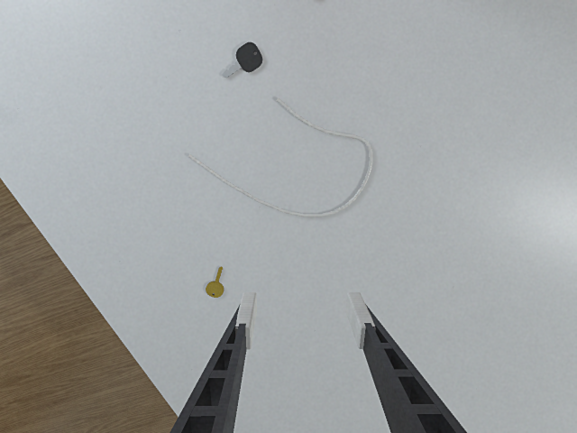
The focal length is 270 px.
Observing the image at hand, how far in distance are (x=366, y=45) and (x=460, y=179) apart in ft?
0.671

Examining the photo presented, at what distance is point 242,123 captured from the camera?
335mm

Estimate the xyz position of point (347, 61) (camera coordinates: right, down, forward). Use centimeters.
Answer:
(6.7, -17.6, 31.3)

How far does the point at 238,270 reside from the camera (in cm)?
40.1

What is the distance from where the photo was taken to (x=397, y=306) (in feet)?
1.383

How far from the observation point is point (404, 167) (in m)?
0.352

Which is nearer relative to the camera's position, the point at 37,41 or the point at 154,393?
the point at 37,41

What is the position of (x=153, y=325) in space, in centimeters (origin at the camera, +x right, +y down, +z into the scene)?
(-21.3, 17.2, 43.4)

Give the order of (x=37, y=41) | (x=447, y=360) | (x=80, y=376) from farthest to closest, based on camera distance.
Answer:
(x=80, y=376) → (x=447, y=360) → (x=37, y=41)

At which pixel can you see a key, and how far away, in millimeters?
(245,59), 310 millimeters

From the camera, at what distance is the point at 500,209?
1.216 feet

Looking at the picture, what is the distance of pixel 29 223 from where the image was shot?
1.115 metres

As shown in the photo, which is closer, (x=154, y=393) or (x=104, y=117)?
(x=104, y=117)

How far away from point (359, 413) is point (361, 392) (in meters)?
0.051

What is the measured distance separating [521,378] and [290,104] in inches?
23.15

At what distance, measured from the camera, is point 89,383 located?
4.595 ft

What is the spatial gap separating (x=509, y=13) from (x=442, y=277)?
329 millimetres

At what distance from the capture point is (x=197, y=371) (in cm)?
46.5
